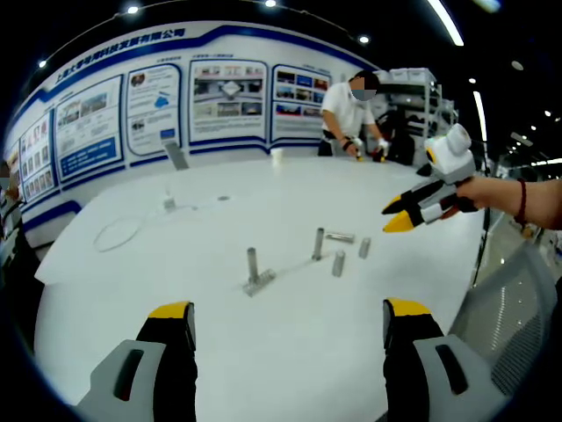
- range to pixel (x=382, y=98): 2.4 m
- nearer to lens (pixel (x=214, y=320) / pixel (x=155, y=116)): pixel (x=214, y=320)
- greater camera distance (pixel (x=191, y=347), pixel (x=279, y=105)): pixel (x=279, y=105)
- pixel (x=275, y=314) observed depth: 0.2 m
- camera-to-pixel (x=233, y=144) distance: 2.1 m
